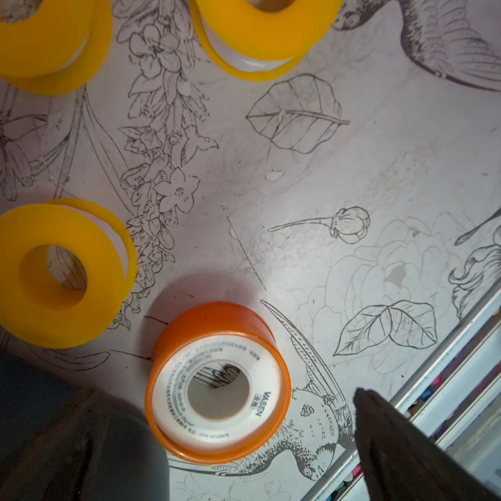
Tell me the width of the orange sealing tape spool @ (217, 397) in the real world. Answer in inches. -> Approx. 2.7in
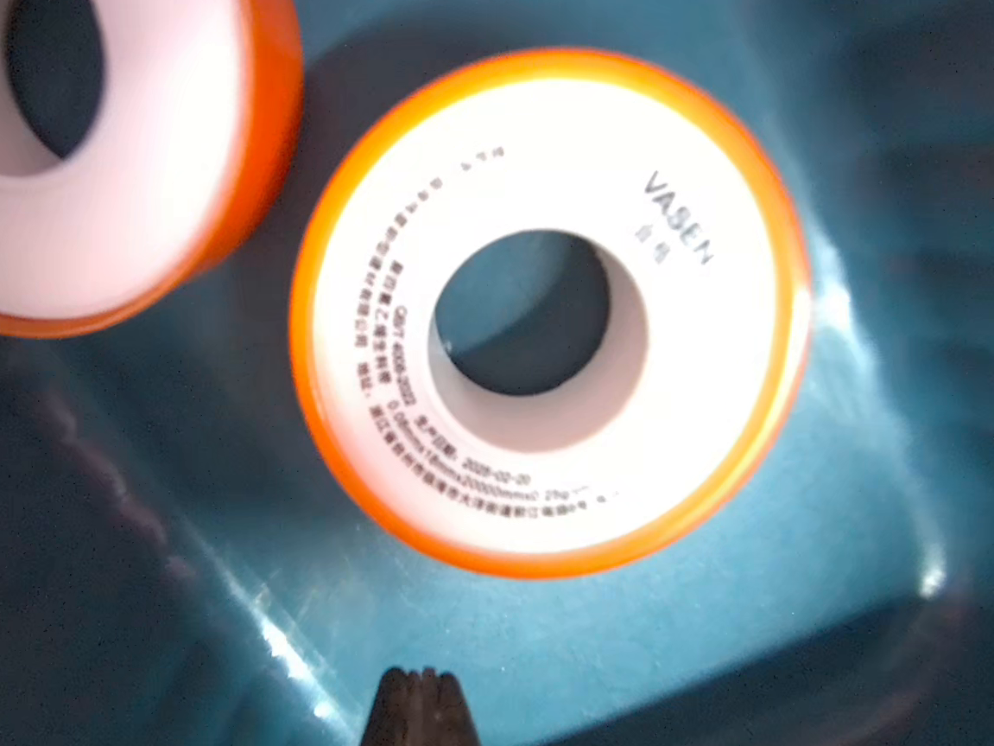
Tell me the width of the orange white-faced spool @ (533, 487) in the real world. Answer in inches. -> Approx. 2.7in
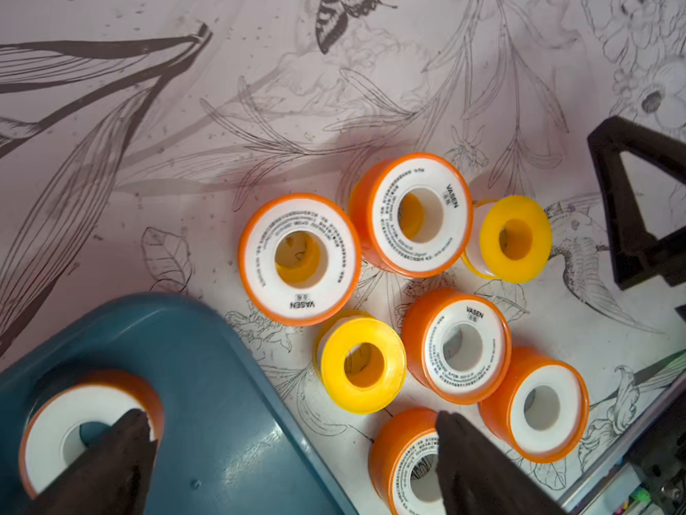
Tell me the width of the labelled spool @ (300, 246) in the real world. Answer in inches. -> Approx. 2.7in
